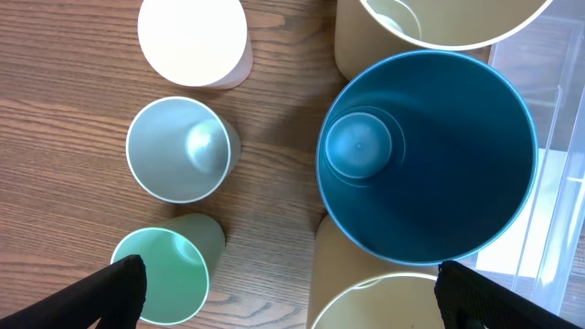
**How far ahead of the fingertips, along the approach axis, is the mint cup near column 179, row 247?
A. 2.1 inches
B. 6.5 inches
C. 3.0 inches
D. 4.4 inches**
B

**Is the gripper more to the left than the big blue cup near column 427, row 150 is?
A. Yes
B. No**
A

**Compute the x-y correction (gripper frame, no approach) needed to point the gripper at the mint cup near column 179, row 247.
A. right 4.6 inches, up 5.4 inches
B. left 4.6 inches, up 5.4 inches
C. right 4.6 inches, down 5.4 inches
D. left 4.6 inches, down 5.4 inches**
D

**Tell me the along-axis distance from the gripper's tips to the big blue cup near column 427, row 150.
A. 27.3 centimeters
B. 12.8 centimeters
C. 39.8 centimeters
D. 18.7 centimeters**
B

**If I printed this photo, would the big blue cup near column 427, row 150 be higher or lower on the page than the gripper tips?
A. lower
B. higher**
B

